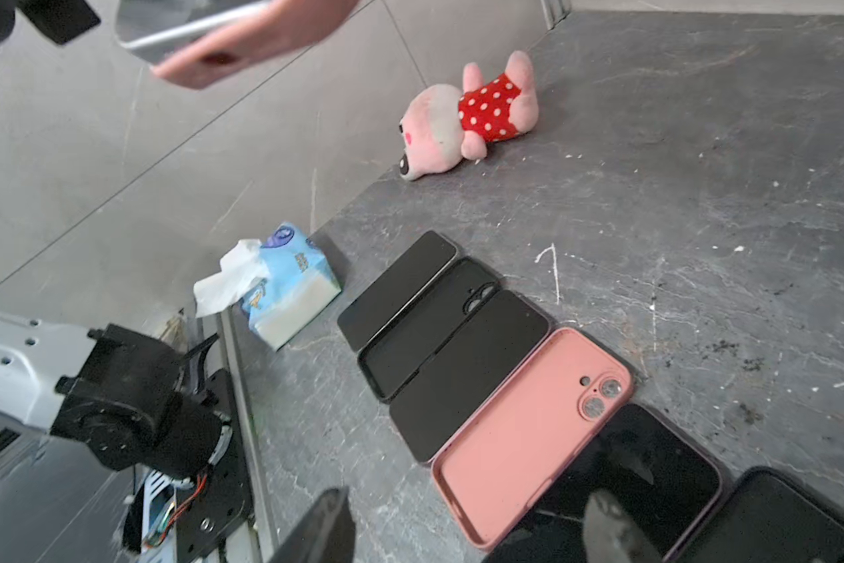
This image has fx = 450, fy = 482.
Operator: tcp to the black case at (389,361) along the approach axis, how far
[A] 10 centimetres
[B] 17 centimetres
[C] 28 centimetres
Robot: [C] 28 centimetres
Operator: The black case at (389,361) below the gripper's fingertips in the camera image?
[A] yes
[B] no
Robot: [B] no
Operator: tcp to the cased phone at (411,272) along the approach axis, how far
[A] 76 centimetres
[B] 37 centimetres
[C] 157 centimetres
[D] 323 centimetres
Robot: [B] 37 centimetres
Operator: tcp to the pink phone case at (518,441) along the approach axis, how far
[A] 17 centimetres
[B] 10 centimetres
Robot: [A] 17 centimetres
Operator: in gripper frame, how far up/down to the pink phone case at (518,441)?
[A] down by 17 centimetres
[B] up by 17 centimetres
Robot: [A] down by 17 centimetres
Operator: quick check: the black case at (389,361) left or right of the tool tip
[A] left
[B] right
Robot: [A] left
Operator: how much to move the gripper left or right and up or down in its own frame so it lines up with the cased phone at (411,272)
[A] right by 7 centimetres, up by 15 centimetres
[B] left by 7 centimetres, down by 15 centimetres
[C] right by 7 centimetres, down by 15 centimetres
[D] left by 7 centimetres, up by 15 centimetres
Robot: [B] left by 7 centimetres, down by 15 centimetres
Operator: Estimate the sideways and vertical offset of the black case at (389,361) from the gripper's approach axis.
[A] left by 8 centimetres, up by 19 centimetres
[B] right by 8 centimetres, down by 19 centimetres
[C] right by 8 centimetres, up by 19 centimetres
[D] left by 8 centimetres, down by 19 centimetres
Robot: [D] left by 8 centimetres, down by 19 centimetres
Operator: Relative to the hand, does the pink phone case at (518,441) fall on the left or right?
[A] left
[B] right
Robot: [B] right
